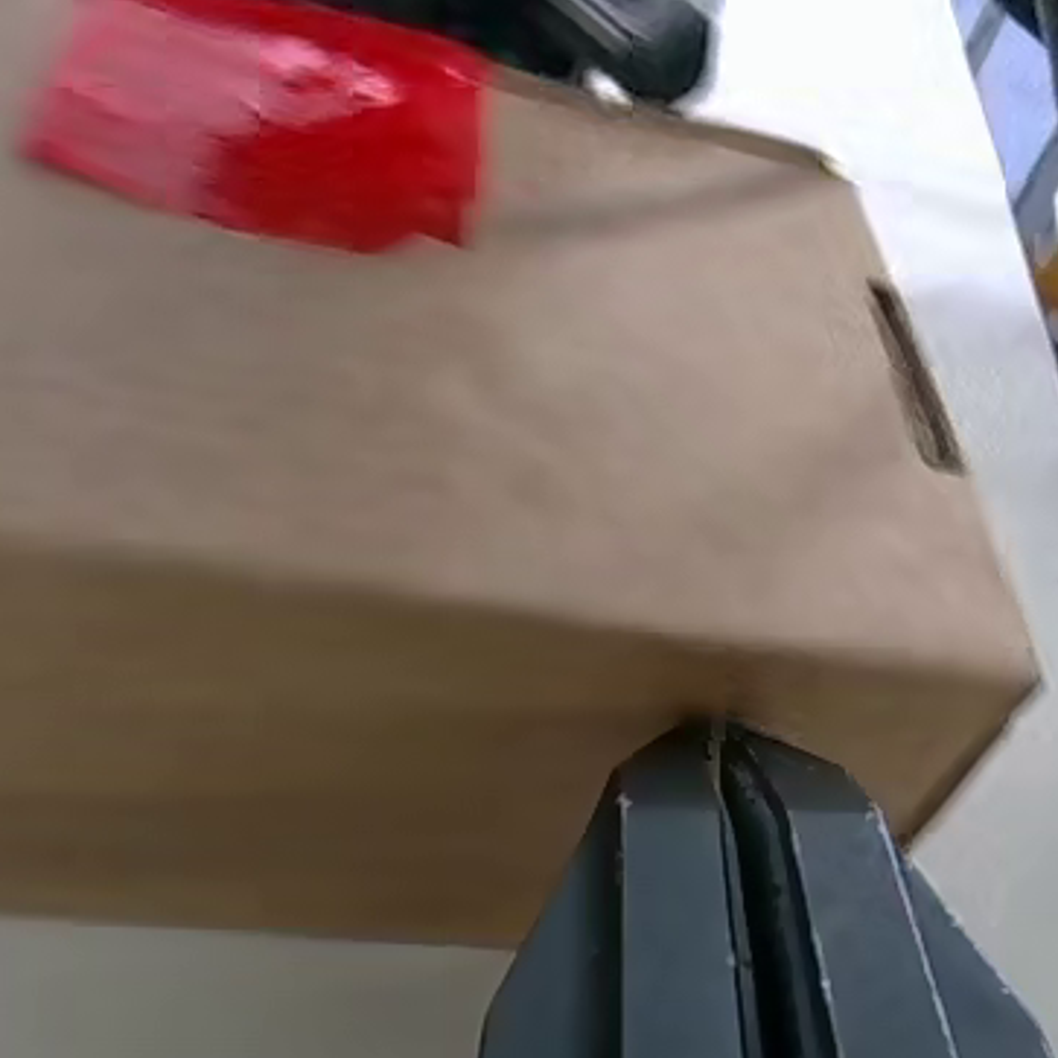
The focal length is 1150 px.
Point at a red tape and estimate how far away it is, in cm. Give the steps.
Position in the image: (298, 123)
Edges: (50, 81), (478, 152)
Size in the image = √((478 - 50)² + (152 - 81)²) = 434 px
Actual size ≈ 4.1 cm
Distance from the camera = focal length · actual size / size in the image = 1150 · 4.1 / 434 = 10.9 cm
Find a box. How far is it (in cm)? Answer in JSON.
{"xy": [176, 569], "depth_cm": 8.0}
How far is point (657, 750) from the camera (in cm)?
8.9
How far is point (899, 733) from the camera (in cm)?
10.2
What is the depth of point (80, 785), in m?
0.095
